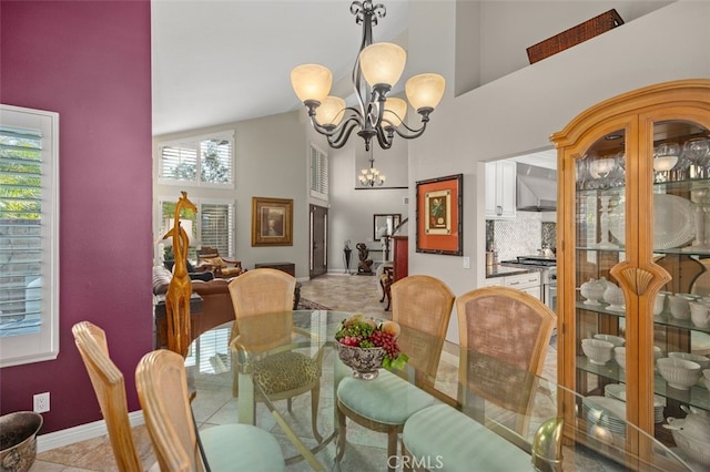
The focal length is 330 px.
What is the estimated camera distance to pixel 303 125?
28.8ft

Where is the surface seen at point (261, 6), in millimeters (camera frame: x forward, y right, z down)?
(3568, -1014, -2489)

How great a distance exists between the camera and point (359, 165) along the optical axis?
33.5 ft

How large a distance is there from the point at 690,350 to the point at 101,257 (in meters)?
3.38

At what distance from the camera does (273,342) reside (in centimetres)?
222

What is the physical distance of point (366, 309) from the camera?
5719 millimetres

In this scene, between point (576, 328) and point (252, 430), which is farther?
point (576, 328)

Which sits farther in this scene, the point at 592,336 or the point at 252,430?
the point at 592,336

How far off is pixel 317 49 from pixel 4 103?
4.12m

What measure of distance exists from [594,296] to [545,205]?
8.61ft

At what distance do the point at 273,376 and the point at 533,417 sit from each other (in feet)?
4.17

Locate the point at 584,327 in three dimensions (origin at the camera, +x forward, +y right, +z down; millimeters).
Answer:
(2012, 1396, 558)

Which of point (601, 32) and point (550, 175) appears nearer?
point (601, 32)

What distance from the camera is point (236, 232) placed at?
25.8ft

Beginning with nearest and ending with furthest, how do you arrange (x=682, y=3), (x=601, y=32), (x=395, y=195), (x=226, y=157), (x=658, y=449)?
(x=658, y=449) < (x=682, y=3) < (x=601, y=32) < (x=226, y=157) < (x=395, y=195)

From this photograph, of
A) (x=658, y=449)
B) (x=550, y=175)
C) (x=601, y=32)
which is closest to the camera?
(x=658, y=449)

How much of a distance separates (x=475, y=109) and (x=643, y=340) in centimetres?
226

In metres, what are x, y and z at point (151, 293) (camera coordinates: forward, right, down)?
(2.33, -1.44, 0.40)

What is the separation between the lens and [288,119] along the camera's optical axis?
8.50 metres

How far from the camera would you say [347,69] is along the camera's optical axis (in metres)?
6.61

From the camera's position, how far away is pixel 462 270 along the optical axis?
3.26 metres

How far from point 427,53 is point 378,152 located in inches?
258

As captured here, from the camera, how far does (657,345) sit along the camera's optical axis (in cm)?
170
